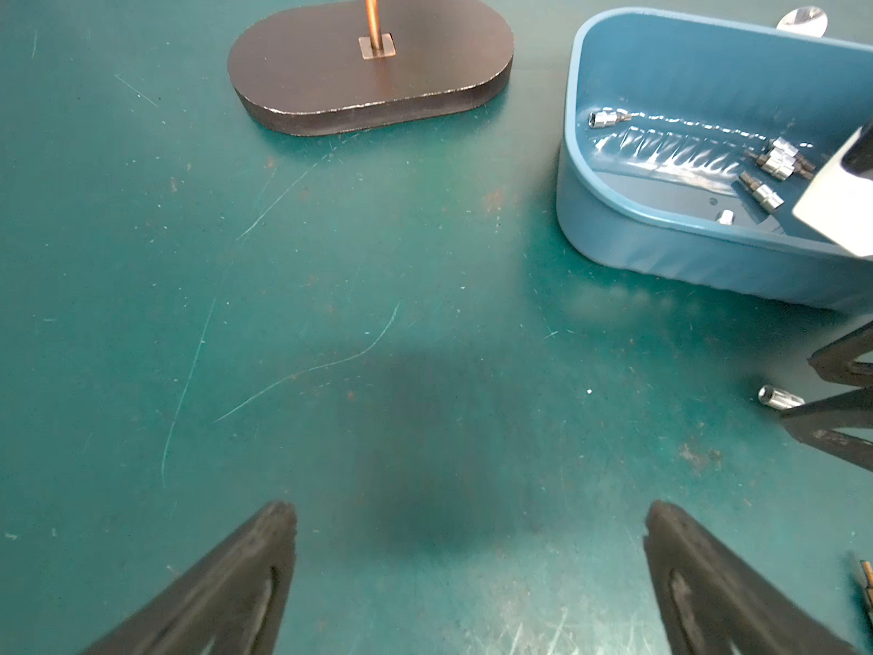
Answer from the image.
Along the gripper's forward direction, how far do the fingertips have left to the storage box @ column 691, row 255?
0.125 meters
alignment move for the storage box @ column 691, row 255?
0.116 meters right, 0.028 meters up
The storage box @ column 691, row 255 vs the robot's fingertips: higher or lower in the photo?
higher
